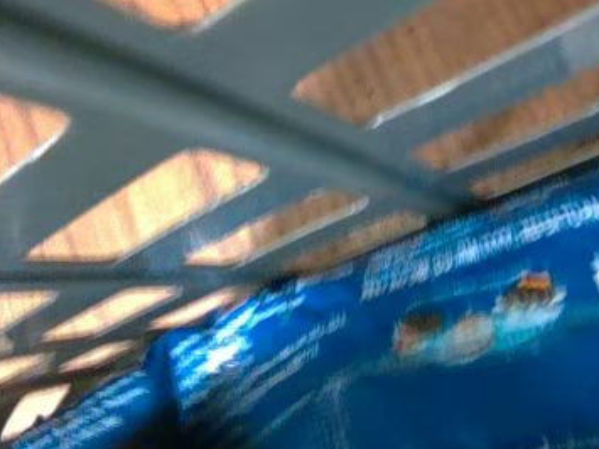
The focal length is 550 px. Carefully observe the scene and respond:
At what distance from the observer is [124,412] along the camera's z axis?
0.09 m

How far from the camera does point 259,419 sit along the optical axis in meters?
0.08

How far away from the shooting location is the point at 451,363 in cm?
7.2

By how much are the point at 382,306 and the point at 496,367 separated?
1.8cm

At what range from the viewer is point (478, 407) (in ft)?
0.23

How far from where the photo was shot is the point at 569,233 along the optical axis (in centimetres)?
7.0

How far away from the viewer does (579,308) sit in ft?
0.22

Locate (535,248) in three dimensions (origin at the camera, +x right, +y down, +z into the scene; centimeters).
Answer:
(3.1, 0.3, 7.1)

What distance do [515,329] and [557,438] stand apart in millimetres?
14

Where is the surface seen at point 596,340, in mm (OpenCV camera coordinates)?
(36, 14, 65)

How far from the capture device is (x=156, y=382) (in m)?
0.09

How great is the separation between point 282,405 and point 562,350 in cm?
4.1

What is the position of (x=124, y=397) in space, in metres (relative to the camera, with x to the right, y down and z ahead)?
(-0.028, 0.027, 0.089)

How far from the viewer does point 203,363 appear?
0.09 m

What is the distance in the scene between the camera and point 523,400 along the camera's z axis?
0.219ft

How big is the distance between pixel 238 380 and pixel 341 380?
0.055 ft
